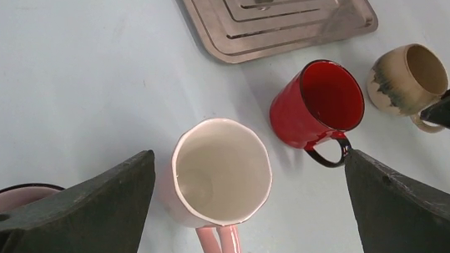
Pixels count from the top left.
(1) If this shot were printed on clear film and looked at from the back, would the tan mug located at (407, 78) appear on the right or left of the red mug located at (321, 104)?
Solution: left
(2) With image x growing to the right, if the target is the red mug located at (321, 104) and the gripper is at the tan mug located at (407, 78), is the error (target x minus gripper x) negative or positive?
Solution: negative
